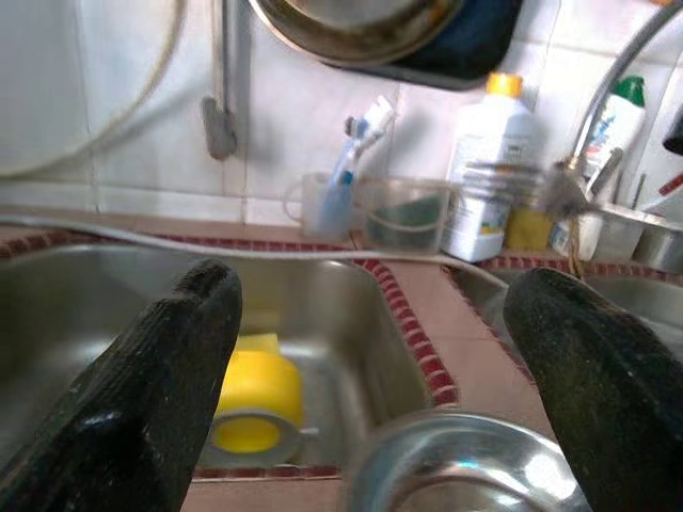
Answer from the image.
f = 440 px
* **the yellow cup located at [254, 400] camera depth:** 38.9 centimetres
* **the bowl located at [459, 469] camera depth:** 23.4 centimetres
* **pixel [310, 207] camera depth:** 53.9 centimetres
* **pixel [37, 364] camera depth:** 45.7 centimetres
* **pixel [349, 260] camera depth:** 52.8 centimetres
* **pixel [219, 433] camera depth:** 39.4 centimetres
